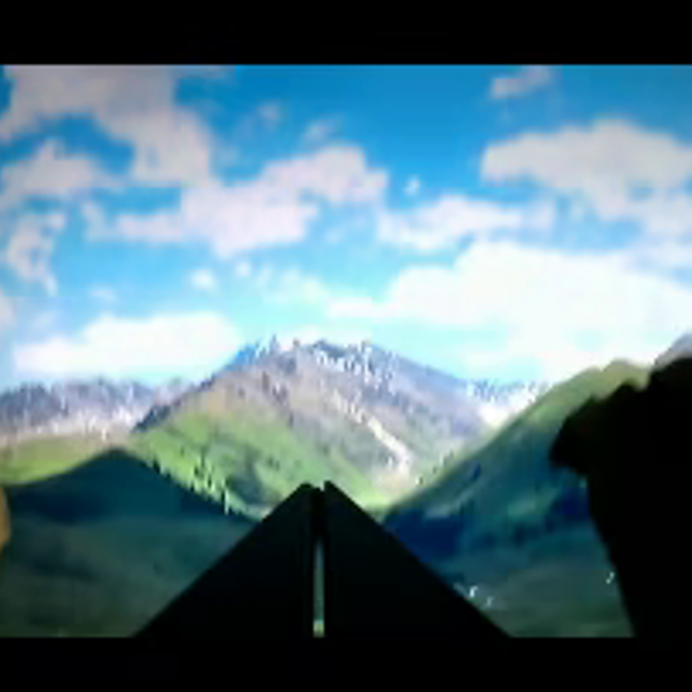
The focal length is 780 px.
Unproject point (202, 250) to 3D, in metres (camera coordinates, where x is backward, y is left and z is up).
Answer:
(-0.651, 0.119, 0.080)

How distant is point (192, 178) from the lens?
2.233ft

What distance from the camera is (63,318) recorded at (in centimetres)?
63.5

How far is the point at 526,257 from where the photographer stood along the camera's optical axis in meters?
0.627

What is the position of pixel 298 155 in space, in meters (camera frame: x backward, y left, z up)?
(-0.682, 0.041, 0.164)

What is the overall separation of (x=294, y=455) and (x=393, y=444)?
7.4cm

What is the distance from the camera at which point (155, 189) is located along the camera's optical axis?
67.9cm

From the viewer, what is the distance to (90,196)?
2.234 feet

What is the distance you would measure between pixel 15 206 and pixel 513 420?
0.463 metres

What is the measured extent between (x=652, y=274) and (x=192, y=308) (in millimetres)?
357

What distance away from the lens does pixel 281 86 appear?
70.2 centimetres

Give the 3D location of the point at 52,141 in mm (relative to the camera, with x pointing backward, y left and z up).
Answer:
(-707, 266, 186)

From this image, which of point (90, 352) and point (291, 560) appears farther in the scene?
point (90, 352)

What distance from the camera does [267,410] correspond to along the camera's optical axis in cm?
59.0

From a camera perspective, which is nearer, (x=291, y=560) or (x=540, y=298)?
(x=291, y=560)

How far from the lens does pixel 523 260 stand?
626mm

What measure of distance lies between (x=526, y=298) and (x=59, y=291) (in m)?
0.380

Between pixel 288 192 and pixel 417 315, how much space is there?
0.159 m

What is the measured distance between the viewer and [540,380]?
587 millimetres

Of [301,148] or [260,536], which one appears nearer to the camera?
[260,536]

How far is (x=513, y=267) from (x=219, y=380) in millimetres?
245
